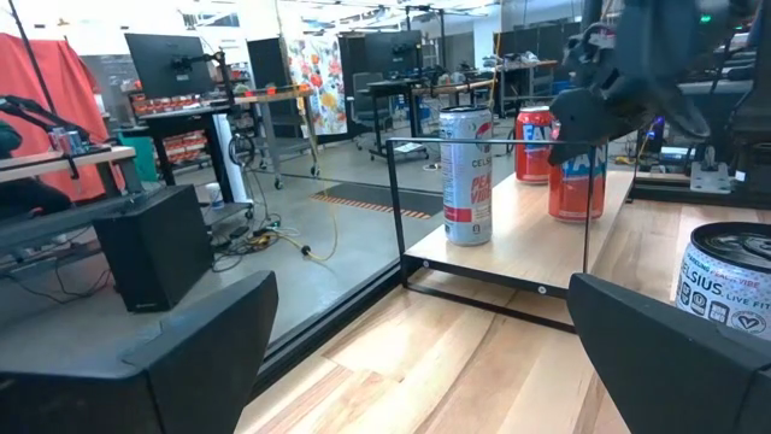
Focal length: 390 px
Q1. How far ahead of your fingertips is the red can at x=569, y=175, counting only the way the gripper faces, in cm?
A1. about 37.0 centimeters

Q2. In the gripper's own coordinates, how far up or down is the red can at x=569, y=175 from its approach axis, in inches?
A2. down by 2.1 inches

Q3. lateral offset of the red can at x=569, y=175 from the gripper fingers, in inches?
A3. right by 8.2 inches

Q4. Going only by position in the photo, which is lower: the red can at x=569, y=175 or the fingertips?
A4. the fingertips

